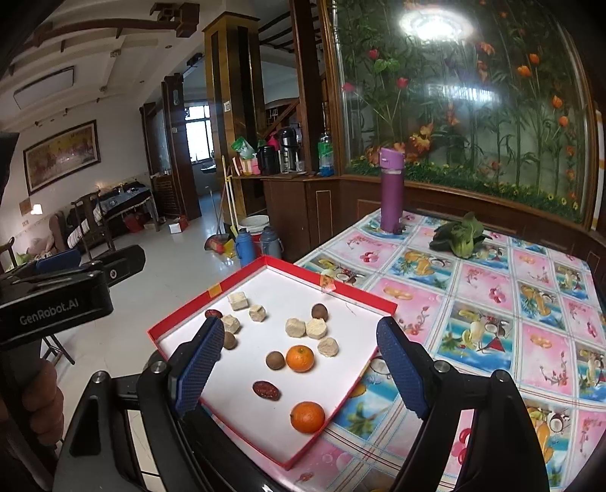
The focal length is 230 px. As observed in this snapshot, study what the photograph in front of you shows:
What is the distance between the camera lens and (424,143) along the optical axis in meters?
1.090

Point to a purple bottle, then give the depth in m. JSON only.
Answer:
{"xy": [392, 193], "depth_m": 0.548}

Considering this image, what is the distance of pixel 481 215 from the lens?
3.285 ft

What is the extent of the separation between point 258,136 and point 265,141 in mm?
150

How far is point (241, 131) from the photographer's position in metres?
1.878

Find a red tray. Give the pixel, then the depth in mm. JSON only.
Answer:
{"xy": [181, 312], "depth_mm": 314}

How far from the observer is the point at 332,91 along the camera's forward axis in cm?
125.4

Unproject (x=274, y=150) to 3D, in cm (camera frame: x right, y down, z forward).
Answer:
(-19.7, -81.6, 166.8)

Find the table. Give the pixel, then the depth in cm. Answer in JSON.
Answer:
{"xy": [492, 303], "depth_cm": 30.0}

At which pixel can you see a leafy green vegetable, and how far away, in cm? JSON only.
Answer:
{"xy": [458, 236], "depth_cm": 41.7}

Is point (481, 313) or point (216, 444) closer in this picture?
point (216, 444)

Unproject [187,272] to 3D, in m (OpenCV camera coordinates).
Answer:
(-1.047, 0.151, 1.984)

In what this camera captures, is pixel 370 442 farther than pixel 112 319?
No

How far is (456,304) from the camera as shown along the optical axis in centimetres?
31.9

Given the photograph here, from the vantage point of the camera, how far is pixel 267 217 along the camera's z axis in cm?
190.4

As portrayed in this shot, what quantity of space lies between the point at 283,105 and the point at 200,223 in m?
3.820

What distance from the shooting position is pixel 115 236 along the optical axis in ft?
9.977

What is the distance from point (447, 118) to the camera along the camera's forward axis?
95.7cm

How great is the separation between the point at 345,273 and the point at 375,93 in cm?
132.9

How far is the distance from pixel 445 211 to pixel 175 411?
1434 millimetres

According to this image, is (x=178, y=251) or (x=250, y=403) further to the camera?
(x=178, y=251)
